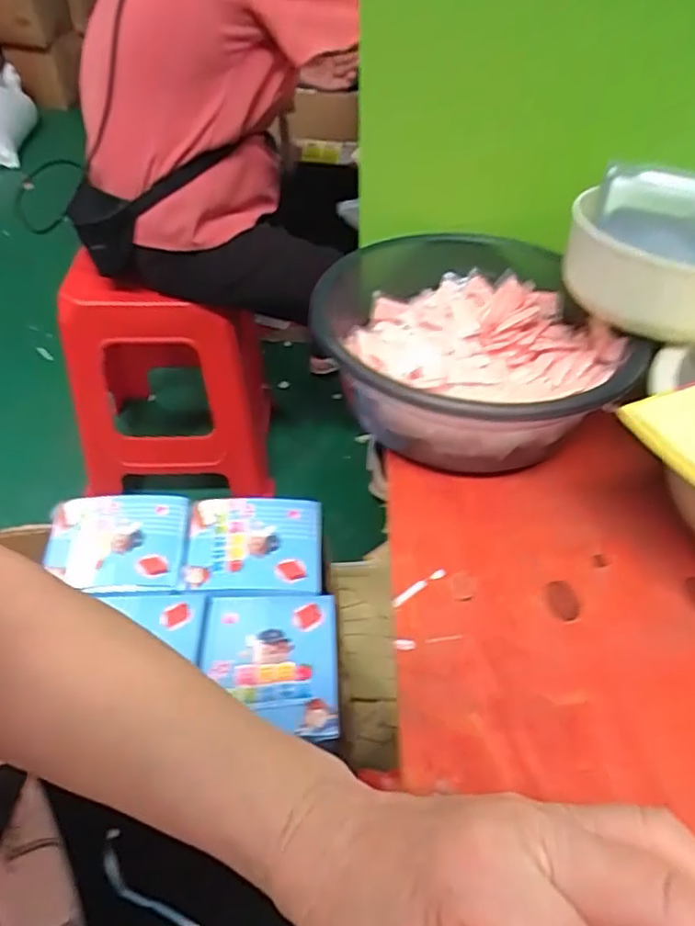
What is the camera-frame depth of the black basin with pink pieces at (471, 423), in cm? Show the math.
Edge pixels: (317, 343), (653, 346)
Actual size parallel to the image plane ≈ 29.1 cm
Size in the image = sqrt((653 - 317)^2 + (346 - 343)^2) = 336 px
Focal length ≈ 640 px
Depth = focal length * actual size / size in the image = 640 * 29.1 / 336 = 55.4 cm
